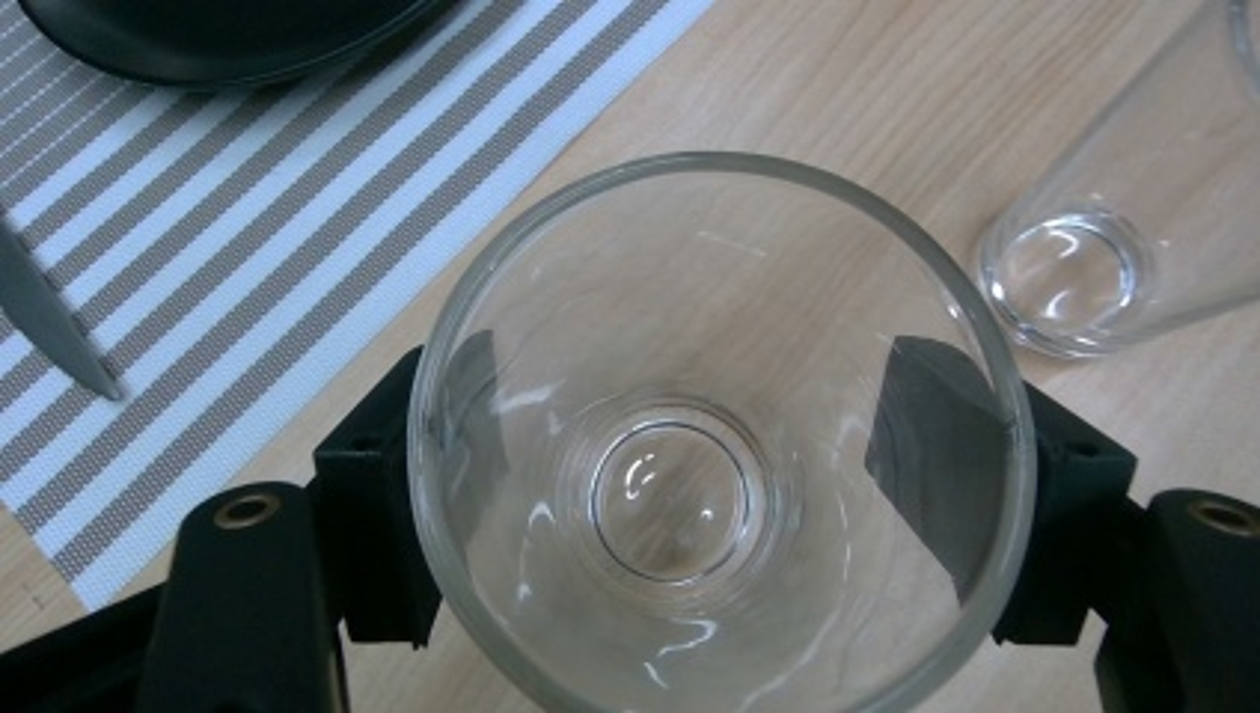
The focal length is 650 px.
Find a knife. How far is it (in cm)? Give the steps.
Pixel: (37, 313)
Opposite edges: (23, 329), (62, 303)
Size in the image = √((62 - 23)² + (329 - 303)²) = 47 px
Actual size ≈ 1.7 cm
Distance = focal length × actual size / size in the image = 650 × 1.7 / 47 = 23.5 cm
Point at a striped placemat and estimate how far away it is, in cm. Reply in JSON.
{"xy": [242, 218], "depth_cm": 24.3}
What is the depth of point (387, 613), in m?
0.079
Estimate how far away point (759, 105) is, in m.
0.242
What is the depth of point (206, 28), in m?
0.257
